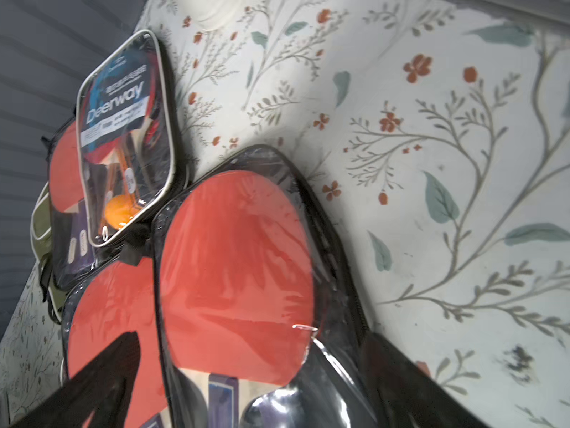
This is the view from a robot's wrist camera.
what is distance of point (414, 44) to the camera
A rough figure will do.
18 centimetres
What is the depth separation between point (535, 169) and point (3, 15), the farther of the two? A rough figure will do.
13 centimetres
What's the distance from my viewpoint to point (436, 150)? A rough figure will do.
17 centimetres
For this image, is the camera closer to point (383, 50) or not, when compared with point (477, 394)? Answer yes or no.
no
